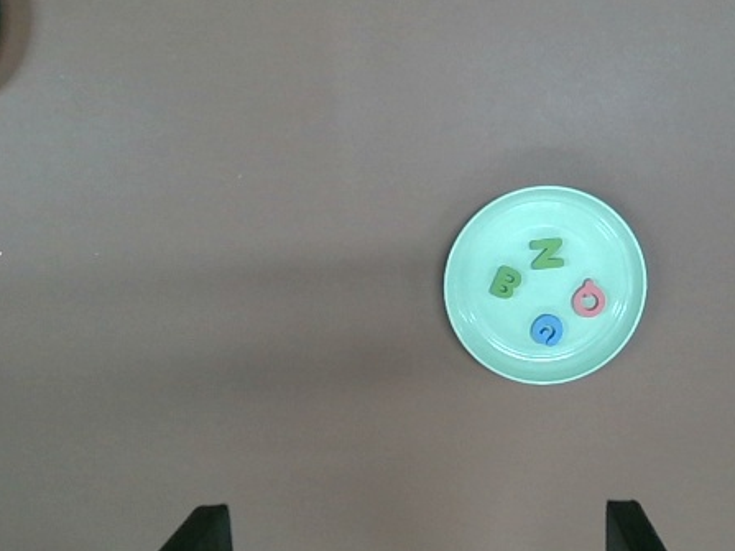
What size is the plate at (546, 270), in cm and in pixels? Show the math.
Real size ≈ 19.7 cm
Edge pixels: (444, 285), (645, 285)
Apparent size = 645 - 444 = 201 px
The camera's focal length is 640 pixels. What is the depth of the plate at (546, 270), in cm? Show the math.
Distance = focal length * real size / apparent size = 640 * 19.7 / 201 = 62.7 cm
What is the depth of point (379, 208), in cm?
63.7
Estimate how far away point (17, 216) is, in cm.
64.5
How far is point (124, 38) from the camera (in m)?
0.611
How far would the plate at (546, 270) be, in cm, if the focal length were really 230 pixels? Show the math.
Distance = focal length * real size / apparent size = 230 * 19.7 / 201 = 22.5 cm
